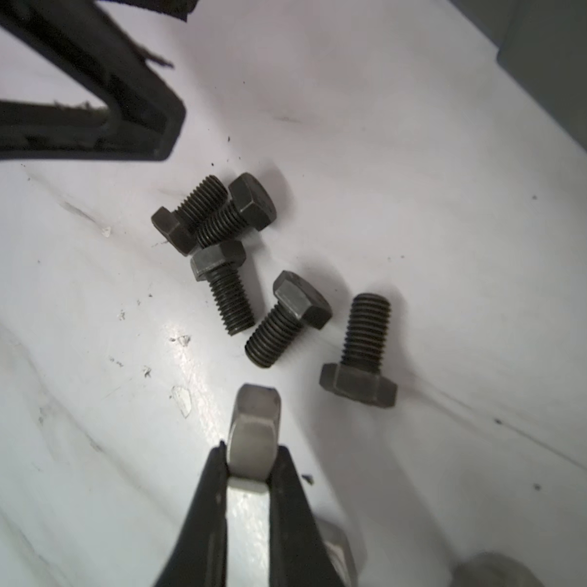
Prompt: how wide would u say the silver nut located at (255, 417) is
In cm, please. Answer in JSON.
Response: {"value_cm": 1.2}

Prompt: What is the distance between the camera and the silver nut located at (255, 417), in cm? Answer in JSON.
Response: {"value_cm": 8.4}

